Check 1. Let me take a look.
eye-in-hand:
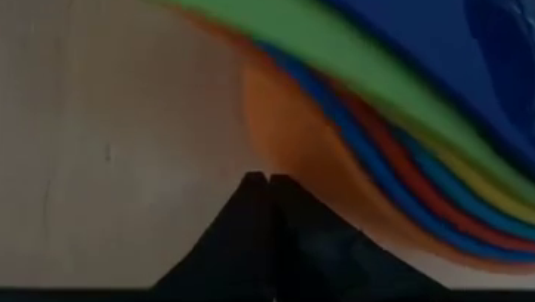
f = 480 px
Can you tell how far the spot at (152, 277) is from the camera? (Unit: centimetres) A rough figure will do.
Approximately 12 centimeters.
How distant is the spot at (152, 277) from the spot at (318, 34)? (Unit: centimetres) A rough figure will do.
Approximately 8 centimeters.
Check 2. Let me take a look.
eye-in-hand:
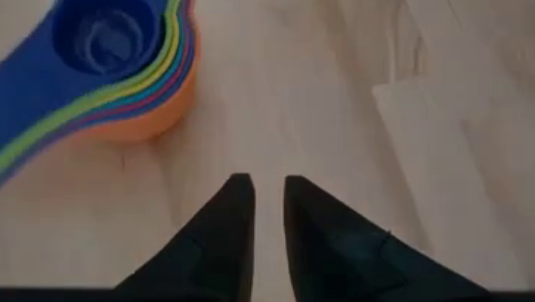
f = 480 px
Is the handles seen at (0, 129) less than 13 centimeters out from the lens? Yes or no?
No.
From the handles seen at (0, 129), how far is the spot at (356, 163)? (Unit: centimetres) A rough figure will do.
Approximately 19 centimeters.
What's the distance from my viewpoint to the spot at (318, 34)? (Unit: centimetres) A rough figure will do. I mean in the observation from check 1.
Approximately 6 centimeters.
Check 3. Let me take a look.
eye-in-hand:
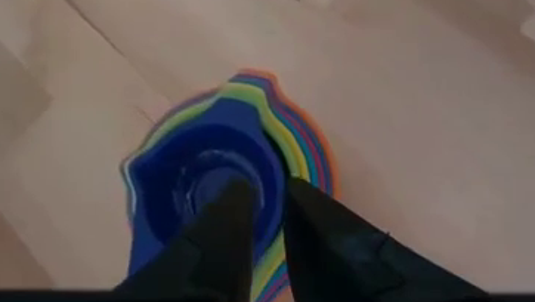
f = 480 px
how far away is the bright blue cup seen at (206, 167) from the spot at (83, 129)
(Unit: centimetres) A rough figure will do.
Approximately 12 centimeters.
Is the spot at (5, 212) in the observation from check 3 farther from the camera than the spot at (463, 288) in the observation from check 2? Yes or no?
Yes.
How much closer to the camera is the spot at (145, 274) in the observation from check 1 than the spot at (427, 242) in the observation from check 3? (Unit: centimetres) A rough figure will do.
10 centimeters.
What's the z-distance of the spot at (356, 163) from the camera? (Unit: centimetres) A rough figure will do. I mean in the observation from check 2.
Approximately 29 centimeters.
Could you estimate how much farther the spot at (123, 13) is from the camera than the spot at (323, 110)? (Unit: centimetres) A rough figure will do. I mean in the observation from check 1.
Approximately 5 centimeters.
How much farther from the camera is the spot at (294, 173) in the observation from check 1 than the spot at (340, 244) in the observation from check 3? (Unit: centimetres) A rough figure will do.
4 centimeters.
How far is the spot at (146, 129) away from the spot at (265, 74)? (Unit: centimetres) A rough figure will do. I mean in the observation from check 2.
Approximately 8 centimeters.
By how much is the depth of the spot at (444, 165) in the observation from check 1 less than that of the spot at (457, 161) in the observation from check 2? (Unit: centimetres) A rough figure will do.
22 centimeters.
